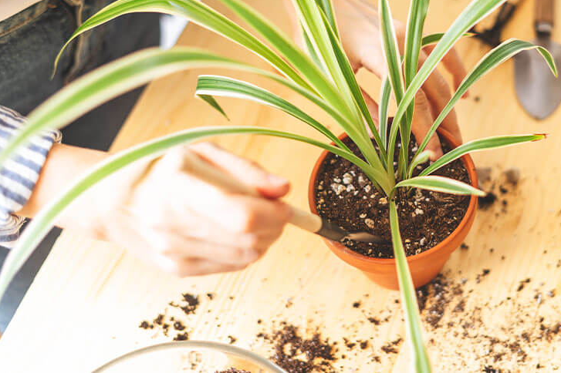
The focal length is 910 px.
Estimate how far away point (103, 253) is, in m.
0.821
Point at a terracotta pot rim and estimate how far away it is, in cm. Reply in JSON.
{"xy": [409, 257], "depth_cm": 68.0}
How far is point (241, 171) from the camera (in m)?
0.589
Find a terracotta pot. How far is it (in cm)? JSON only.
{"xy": [417, 261], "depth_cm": 68.9}
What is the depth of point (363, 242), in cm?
70.8
